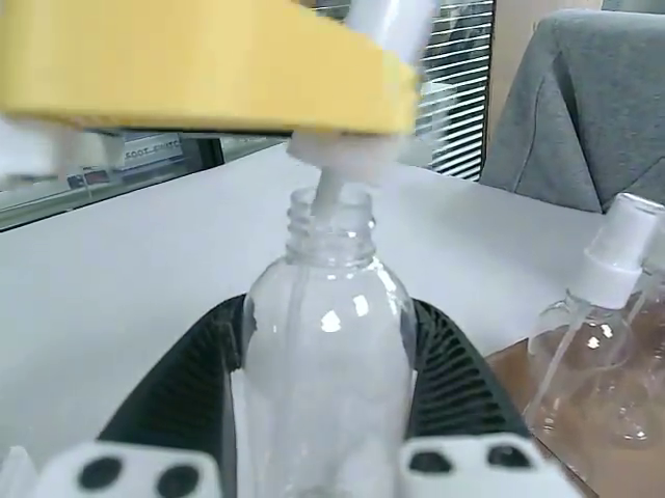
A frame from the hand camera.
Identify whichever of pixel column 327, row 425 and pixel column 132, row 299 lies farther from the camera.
Pixel column 132, row 299.
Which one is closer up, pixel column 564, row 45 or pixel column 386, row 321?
Pixel column 386, row 321.
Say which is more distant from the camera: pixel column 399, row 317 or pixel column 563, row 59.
Pixel column 563, row 59.
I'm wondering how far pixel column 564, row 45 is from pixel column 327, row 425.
0.47 metres.
